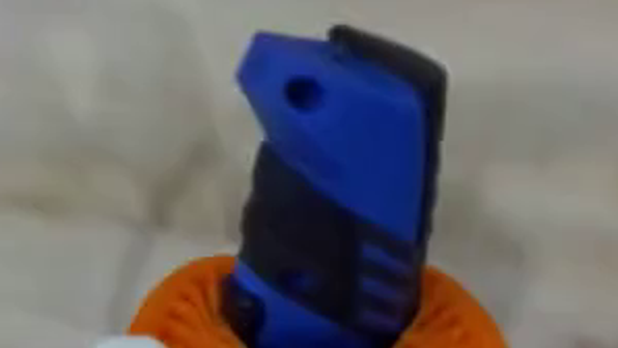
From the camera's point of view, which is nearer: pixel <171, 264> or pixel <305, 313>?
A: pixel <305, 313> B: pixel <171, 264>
A
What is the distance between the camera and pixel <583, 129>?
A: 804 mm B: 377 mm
B
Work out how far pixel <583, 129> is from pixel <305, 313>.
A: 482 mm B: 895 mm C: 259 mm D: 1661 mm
C
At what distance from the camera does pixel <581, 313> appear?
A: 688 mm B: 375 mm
B
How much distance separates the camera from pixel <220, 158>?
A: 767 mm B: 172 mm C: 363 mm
C
